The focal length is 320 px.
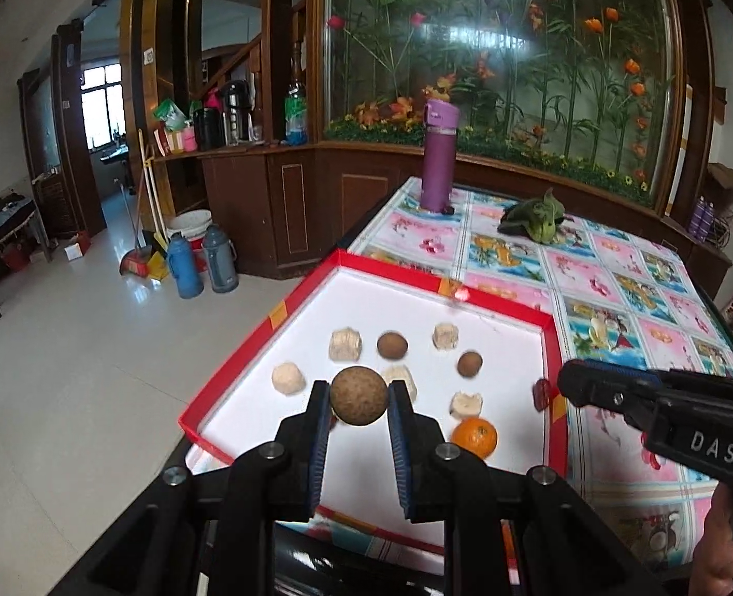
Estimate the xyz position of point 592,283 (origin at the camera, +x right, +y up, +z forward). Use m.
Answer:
(0.362, 0.027, 0.418)

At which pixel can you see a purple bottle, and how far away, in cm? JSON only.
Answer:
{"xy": [438, 154], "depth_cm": 53.6}

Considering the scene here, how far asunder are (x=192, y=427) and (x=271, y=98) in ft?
5.077

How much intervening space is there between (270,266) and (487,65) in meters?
1.475

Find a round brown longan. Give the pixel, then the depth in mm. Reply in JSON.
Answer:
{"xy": [358, 396], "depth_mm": 115}

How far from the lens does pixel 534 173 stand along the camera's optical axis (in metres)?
1.167

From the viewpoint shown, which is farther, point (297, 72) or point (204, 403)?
point (297, 72)

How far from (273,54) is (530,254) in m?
1.477

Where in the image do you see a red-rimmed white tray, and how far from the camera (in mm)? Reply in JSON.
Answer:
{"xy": [469, 295], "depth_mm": 334}

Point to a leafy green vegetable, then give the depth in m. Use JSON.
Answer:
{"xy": [536, 218], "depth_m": 0.492}

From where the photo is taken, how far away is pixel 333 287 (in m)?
0.351

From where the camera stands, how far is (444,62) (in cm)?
107.7

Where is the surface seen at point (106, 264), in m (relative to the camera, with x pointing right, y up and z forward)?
(-2.032, 0.291, 1.887)

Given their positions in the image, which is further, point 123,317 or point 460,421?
point 123,317

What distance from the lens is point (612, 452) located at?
0.194 m

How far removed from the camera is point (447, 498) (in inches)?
2.45

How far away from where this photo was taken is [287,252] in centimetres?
165.2

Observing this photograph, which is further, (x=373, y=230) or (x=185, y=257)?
(x=185, y=257)

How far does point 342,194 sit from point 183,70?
1394mm

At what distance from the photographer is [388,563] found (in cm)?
14.1

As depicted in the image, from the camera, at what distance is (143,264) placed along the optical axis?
5.612 ft
